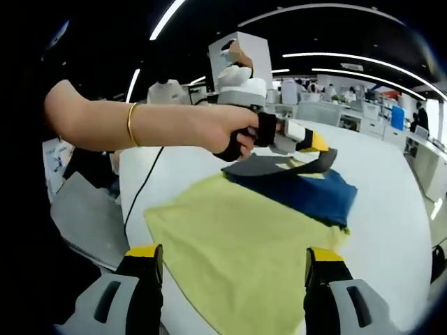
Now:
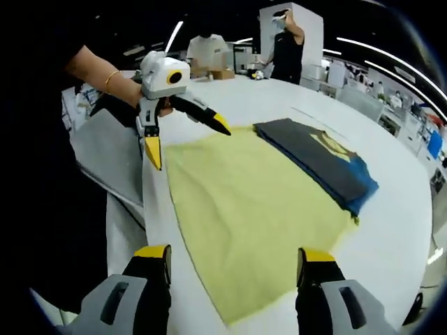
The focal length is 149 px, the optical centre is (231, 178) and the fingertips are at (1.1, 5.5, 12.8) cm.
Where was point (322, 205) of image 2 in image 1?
[308, 229]
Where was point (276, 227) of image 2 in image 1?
[271, 264]
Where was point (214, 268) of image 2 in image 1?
[224, 316]
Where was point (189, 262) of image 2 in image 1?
[200, 319]
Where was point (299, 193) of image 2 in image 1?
[284, 226]
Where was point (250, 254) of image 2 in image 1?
[254, 295]
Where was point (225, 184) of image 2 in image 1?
[211, 238]
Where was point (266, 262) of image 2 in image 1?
[272, 298]
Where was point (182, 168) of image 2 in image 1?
[166, 230]
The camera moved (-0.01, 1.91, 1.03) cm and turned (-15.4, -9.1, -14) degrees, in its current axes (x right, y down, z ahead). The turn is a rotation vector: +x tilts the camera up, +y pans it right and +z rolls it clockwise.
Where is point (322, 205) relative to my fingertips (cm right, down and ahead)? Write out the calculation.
Same point in image 1: (308, 229)
Lens distortion: too large to triangulate
Estimated depth: about 20.5 cm
Right of the camera: about 14.7 cm
Down from the camera: about 4.3 cm
From the fingertips = (right, down, depth) - fingertips = (14.7, 4.3, 20.5) - (1.1, 5.5, 12.8) = (13.6, -1.2, 7.7) cm
Would the fingertips close on that exact spot? no
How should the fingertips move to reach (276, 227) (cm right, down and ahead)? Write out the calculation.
Same point in image 1: (271, 264)
Lens distortion: too large to triangulate
Estimated depth: about 18.9 cm
Right of the camera: about 6.3 cm
Down from the camera: about 6.6 cm
From the fingertips = (right, down, depth) - fingertips = (6.3, 6.6, 18.9) - (1.1, 5.5, 12.8) = (5.2, 1.1, 6.1) cm
Would the fingertips close on that exact spot? no
